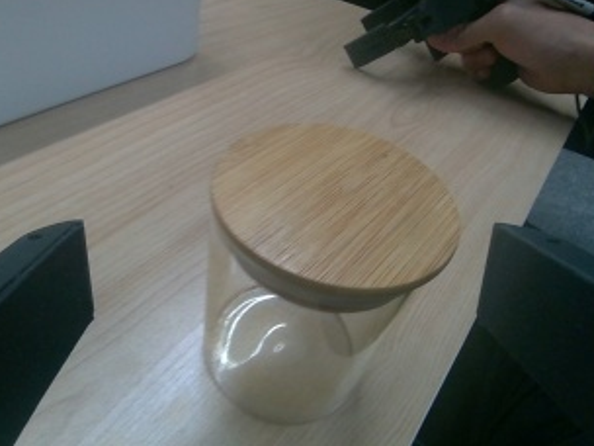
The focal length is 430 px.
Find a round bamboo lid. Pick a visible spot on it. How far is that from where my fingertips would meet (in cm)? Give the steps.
Where the fingertips would meet: pixel (284, 239), depth ≈ 11.4 cm
Round bamboo lid: pixel (335, 212), depth ≈ 11.0 cm
Forward = object depth - fingertip depth = 11.0 - 11.4 = -0.4 cm
Right of the fingertips ≈ 1.3 cm
Down from the fingertips ≈ -0.7 cm
Total distance = sqrt(forward^2 + right^2 + down^2) = sqrt((-0.4)^2 + 1.3^2 + (-0.7)^2) = 1.5 cm
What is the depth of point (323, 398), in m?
0.138
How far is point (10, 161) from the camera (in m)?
0.242
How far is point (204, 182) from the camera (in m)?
0.246
